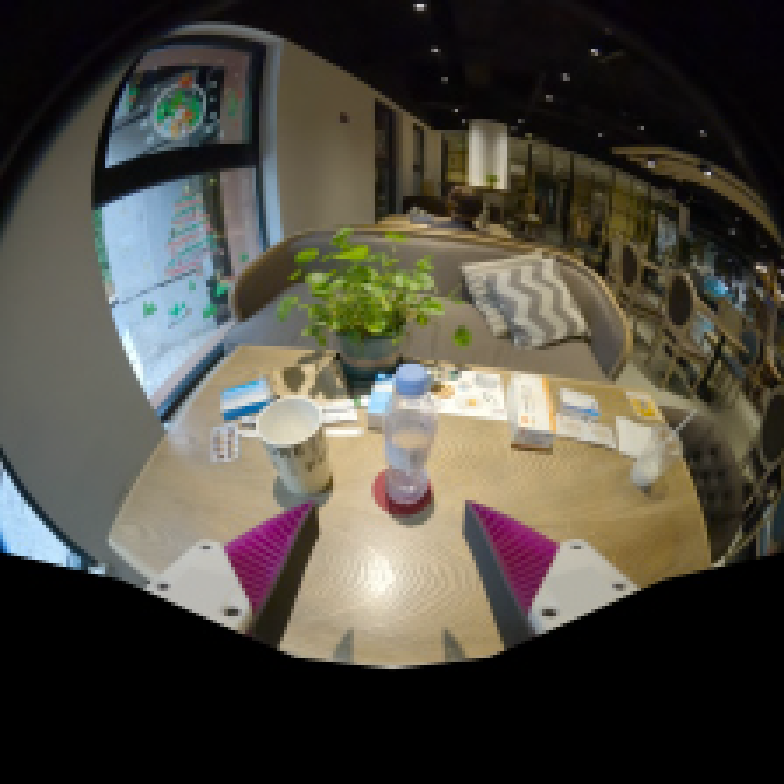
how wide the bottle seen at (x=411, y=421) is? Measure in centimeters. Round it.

5 centimeters

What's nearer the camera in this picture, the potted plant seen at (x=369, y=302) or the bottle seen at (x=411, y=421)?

the bottle

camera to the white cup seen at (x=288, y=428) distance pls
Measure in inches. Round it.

17 inches

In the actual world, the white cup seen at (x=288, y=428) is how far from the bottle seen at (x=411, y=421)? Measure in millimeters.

204 millimeters

